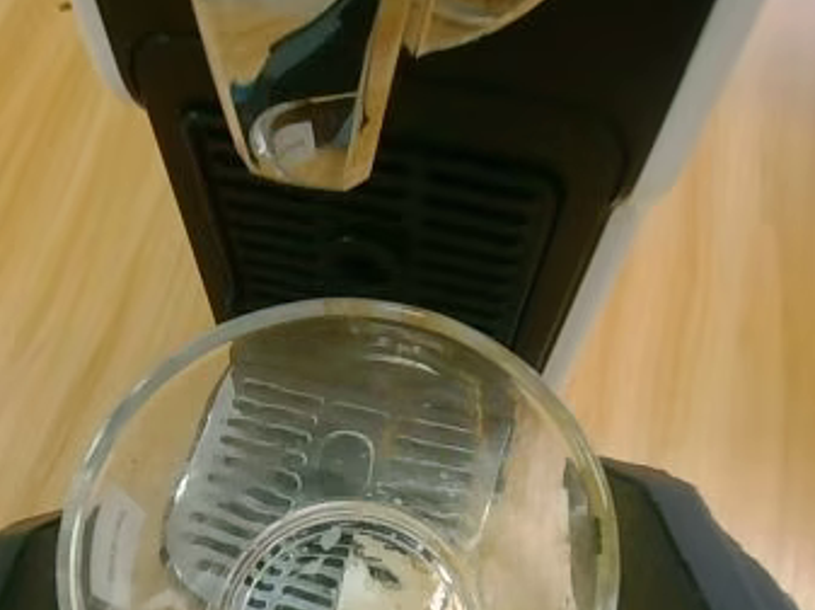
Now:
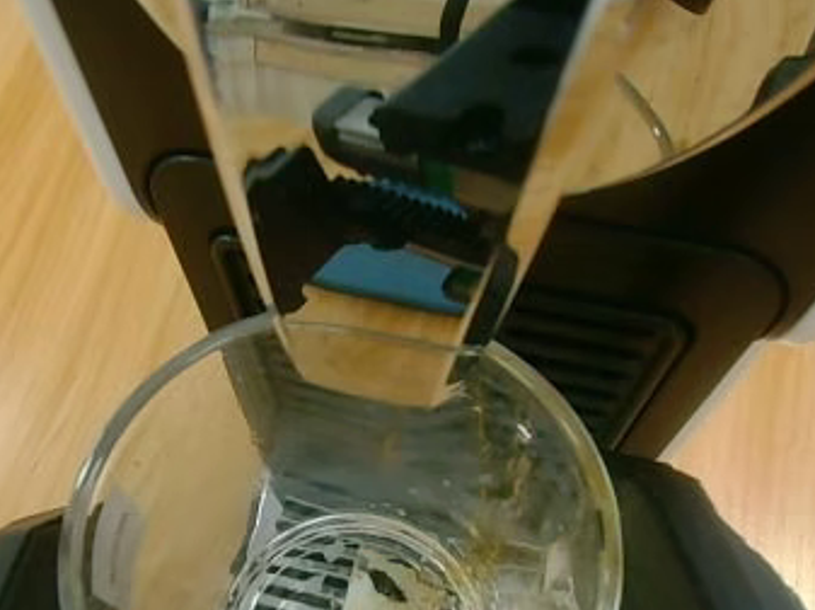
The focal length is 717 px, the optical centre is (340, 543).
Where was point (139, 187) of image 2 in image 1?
[125, 69]
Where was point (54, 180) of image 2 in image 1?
[36, 122]
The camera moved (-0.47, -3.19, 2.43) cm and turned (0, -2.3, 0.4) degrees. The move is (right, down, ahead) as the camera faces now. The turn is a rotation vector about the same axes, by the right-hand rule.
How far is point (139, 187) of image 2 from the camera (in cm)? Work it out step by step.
Match in image 1: (125, 69)
Lens distortion: small
Without the rotation = (125, 69) rotated by (0, 2.3, -0.4) degrees = (153, 76)
Parallax in y = 76 - 187 = -111 px
Pixels from centre = 76 - 543 = -467 px
Depth = (focal length × move down - pixels from centre × move ahead) / parallax = (717 × (-3.19) - (-467) × 2.43) / (-111) = (-2287.23 - (-1134.81)) / (-111) = -1152.42 / (-111) = 10.4 cm
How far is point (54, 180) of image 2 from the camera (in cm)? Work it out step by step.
Match in image 1: (36, 122)
Lens distortion: small
Without the rotation = (36, 122) rotated by (0, 2.3, -0.4) degrees = (67, 131)
Parallax in y = 131 - 180 = -49 px
Pixels from centre = 131 - 543 = -412 px
Depth = (focal length × move down - pixels from centre × move ahead) / parallax = (717 × (-3.19) - (-412) × 2.43) / (-49) = (-2287.23 - (-1001.16)) / (-49) = -1286.07 / (-49) = 26.2 cm
